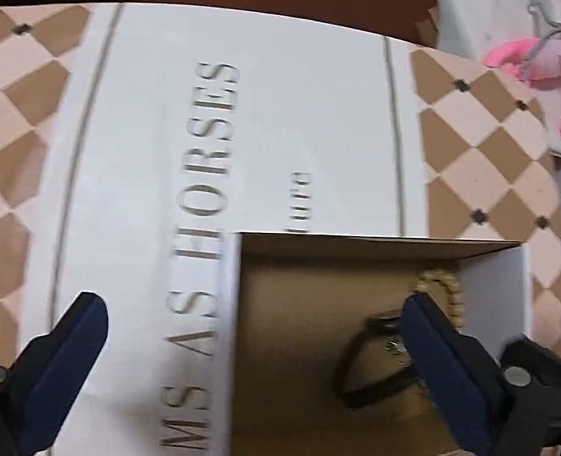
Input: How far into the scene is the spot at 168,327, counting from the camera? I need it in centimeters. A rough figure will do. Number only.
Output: 22
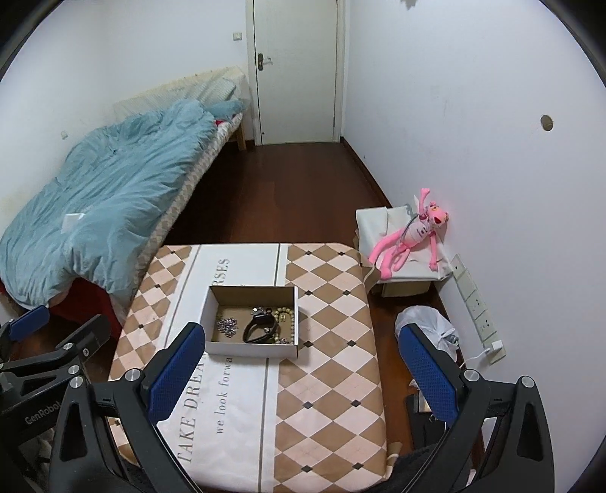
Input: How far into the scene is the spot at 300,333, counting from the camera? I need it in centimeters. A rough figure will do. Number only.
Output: 44
